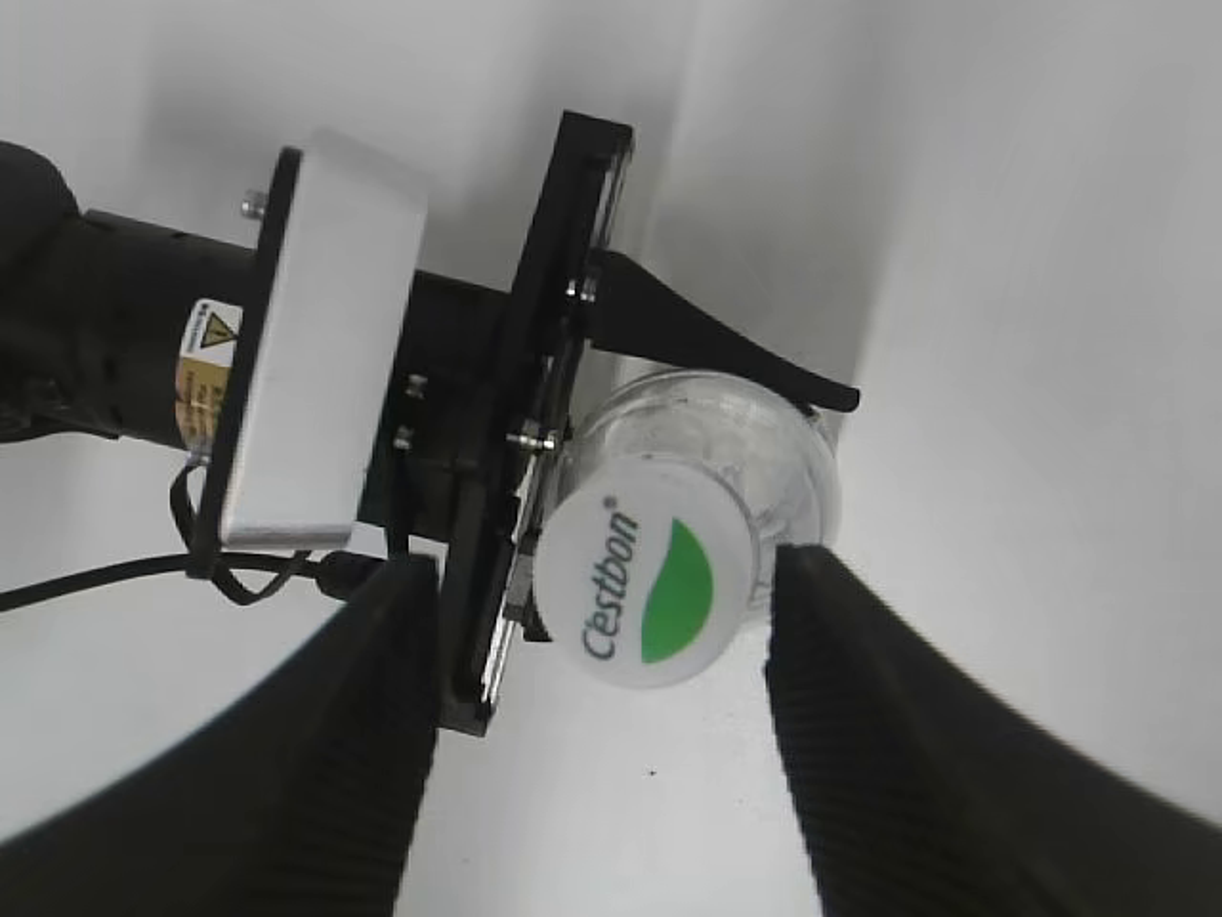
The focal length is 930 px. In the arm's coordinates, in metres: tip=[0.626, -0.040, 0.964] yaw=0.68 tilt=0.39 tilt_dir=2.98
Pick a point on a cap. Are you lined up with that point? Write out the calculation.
Cap: pixel (644, 581)
Going straight down, the gripper lands at: (618, 603)
Gap right in the image ~ 0.004 m
Gap up in the image ~ 0.003 m
Image right, in the arm's axes = (cos(yaw), sin(yaw)) = (cos(0.68), sin(0.68)) = (0.778, 0.629)
Image up, in the arm's axes = (-sin(yaw), cos(yaw)) = (-0.629, 0.778)
Move = gap right * image right + gap up * image up = 0.004 * (0.778, 0.629) + 0.003 * (-0.629, 0.778) = (0.001, 0.005) m
Goal = tip + move = (0.626, -0.040) + (0.001, 0.005) = (0.627, -0.035) m
Distance to move = sqrt(0.001**2 + 0.005**2) = 0.005 m
Lined up (within 0.02 m)? 0.005 < 0.02, so yes
